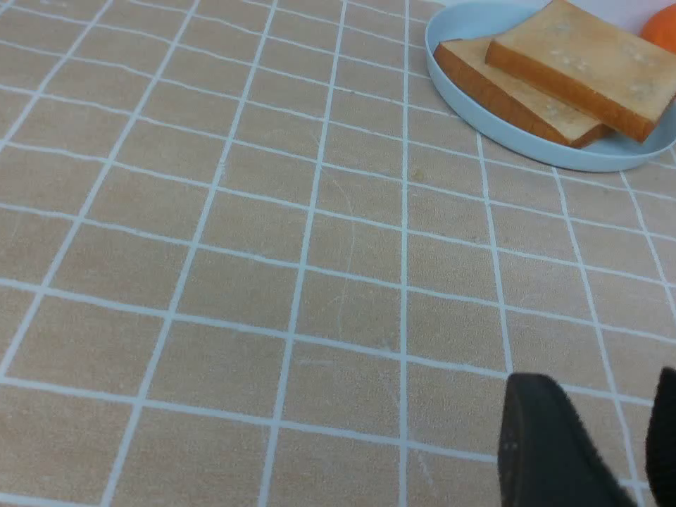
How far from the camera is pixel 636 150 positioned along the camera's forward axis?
42.0 cm

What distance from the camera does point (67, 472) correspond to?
20.3 cm

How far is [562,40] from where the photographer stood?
0.436 metres

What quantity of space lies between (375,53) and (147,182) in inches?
8.30

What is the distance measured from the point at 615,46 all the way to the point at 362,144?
20.9 centimetres

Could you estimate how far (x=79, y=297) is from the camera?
25.0 cm

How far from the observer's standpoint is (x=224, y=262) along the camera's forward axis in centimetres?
27.9

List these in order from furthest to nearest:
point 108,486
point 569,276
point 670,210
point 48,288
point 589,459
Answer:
point 670,210
point 569,276
point 48,288
point 108,486
point 589,459

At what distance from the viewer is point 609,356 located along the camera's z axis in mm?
293

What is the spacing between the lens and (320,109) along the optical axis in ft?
1.250

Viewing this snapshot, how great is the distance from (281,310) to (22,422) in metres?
0.102

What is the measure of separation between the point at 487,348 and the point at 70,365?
168 millimetres

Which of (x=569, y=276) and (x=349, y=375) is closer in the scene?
(x=349, y=375)

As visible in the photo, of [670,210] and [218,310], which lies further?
[670,210]

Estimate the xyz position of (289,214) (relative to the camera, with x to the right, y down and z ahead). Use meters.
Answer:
(-0.024, -0.019, 0.311)

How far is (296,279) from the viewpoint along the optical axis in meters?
0.282

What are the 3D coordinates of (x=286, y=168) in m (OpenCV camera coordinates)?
(-0.027, -0.044, 0.334)

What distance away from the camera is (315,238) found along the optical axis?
30.3 cm

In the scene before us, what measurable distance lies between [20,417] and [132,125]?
0.548ft

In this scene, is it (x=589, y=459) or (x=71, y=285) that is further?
(x=71, y=285)

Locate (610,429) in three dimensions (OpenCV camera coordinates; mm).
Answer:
(114, 74, 263)

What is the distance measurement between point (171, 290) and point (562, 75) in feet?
0.945

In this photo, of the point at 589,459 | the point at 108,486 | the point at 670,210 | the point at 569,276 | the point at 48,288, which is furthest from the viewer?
the point at 670,210
